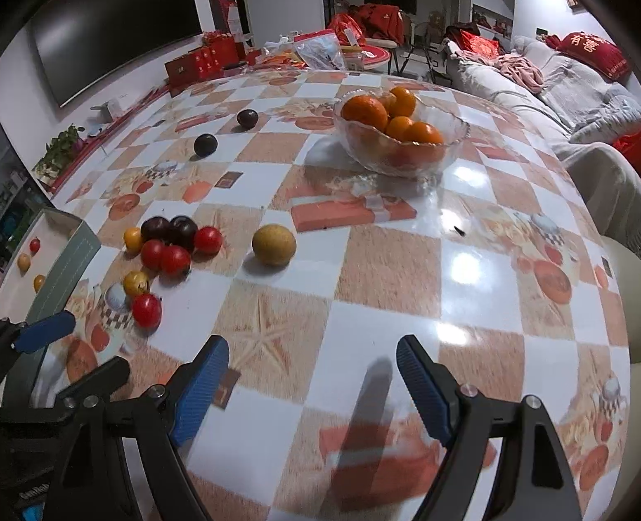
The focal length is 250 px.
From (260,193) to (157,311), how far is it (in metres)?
0.125

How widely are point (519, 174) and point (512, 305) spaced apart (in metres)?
0.191

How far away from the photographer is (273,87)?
1.204 feet

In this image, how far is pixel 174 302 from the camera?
150 mm

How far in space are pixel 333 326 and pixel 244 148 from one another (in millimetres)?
217

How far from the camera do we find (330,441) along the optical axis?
4.07 inches

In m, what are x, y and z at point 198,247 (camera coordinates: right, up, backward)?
(-0.085, 0.010, -0.163)

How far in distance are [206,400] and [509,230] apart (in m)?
0.242

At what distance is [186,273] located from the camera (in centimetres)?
15.9

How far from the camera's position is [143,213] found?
20.6 cm

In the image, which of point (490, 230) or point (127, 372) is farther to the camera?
point (490, 230)

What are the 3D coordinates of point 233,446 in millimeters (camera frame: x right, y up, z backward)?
(-45, -98, -101)

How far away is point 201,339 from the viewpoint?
0.136 m

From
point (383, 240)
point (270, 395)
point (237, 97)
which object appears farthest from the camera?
point (237, 97)

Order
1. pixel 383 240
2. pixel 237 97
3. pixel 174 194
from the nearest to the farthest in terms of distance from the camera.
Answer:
1. pixel 383 240
2. pixel 174 194
3. pixel 237 97

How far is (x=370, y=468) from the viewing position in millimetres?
93

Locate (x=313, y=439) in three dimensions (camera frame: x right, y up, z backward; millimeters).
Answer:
(-3, -90, -104)

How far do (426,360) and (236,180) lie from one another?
0.687 ft

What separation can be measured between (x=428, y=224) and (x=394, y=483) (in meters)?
0.172

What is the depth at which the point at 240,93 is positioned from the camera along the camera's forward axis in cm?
36.9

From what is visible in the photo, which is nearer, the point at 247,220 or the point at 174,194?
the point at 247,220

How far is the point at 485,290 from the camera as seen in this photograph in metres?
0.145

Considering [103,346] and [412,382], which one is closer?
[412,382]
